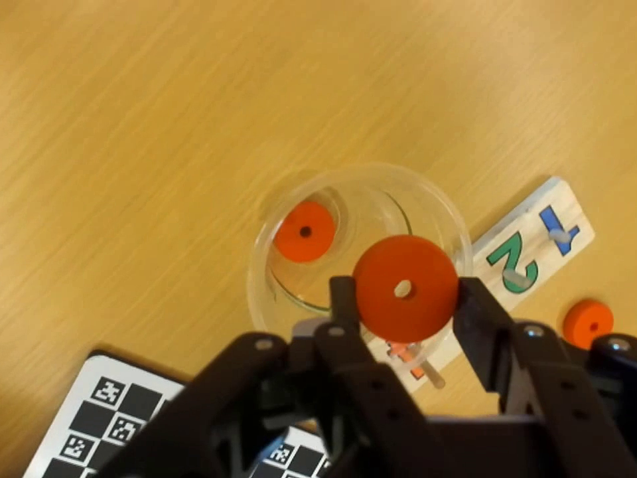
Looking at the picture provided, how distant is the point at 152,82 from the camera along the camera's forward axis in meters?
0.258

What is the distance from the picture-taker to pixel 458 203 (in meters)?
0.318

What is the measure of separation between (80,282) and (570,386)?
0.259m

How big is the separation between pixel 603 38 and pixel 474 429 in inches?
12.27

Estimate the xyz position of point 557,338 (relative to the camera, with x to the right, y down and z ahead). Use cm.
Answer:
(6.1, 2.5, 12.4)

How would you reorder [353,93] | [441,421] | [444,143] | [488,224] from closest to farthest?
[441,421]
[353,93]
[444,143]
[488,224]

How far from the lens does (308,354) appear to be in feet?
0.406

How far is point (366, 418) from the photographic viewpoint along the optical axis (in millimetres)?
87

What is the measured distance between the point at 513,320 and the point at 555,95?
0.772 ft

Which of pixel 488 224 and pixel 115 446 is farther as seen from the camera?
pixel 488 224

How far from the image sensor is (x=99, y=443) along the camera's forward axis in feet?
0.966

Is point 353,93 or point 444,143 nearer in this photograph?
point 353,93

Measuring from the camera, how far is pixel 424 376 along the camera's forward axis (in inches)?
13.15

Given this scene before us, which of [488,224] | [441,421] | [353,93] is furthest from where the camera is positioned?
[488,224]

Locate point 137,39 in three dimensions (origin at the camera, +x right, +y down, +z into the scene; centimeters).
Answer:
(-9.3, -10.3, 25.1)

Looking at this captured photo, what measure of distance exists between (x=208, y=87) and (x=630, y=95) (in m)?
0.276

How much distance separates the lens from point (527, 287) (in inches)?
13.15

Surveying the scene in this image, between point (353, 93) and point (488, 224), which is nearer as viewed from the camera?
point (353, 93)

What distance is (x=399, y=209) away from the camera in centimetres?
30.6

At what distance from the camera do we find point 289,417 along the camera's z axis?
118mm

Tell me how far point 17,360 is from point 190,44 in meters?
0.204

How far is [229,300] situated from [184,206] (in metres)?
0.064

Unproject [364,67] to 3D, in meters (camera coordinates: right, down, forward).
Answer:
(0.027, -0.099, 0.282)
